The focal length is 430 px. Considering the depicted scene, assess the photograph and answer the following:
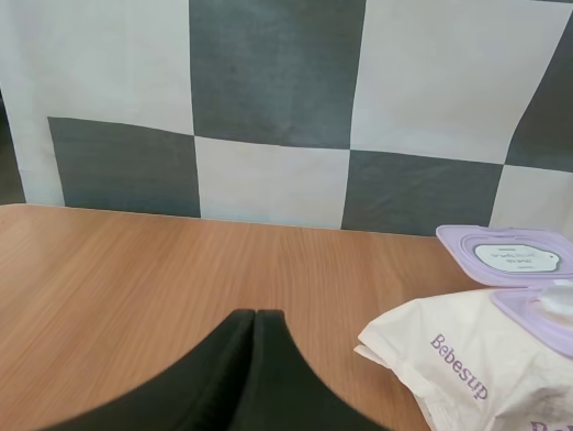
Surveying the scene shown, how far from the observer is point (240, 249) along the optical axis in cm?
40.7

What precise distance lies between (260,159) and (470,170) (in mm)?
209

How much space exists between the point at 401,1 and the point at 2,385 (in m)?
0.391

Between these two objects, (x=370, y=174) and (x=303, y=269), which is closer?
(x=303, y=269)

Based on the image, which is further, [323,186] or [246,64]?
[323,186]

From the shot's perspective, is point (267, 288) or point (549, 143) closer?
point (267, 288)

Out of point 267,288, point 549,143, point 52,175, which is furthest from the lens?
point 52,175

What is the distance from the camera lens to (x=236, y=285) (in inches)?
14.14

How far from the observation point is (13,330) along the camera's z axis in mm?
305

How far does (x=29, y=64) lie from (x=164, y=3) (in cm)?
14.6

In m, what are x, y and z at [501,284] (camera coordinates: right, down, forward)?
(0.134, 0.043, 0.260)

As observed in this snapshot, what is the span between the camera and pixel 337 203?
44.0cm

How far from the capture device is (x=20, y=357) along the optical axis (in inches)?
11.19

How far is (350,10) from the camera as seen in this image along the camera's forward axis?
1.153 ft

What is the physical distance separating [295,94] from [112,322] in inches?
9.65

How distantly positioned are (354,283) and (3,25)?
1.267ft

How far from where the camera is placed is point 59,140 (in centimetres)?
43.5

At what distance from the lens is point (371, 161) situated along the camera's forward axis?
421 mm

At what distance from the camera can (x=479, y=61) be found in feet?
1.155

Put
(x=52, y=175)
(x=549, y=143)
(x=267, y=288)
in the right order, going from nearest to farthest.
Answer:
(x=267, y=288)
(x=549, y=143)
(x=52, y=175)

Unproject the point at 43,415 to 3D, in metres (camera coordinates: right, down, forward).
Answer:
(-0.139, 0.115, 0.249)

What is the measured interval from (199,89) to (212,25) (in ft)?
0.188

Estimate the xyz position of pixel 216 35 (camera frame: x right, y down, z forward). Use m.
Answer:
(-0.060, -0.156, 0.371)
